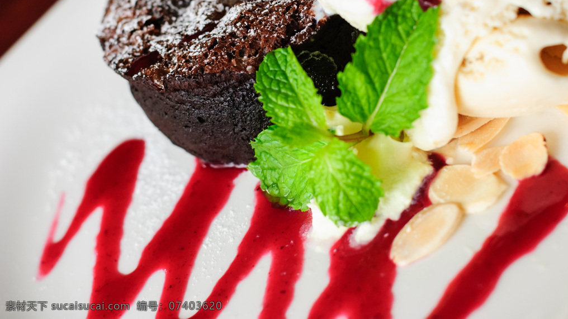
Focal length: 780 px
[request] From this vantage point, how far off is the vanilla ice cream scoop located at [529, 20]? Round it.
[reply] About 15 cm.
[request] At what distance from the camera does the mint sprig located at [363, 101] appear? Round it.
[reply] The depth is 16 cm.
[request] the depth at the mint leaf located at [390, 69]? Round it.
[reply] Close to 16 cm.
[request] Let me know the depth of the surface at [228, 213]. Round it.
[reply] I'd estimate 20 cm.
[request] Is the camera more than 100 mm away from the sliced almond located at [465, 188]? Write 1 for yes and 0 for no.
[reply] 1
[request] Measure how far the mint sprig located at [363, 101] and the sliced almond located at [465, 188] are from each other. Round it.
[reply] My estimate is 3 cm.
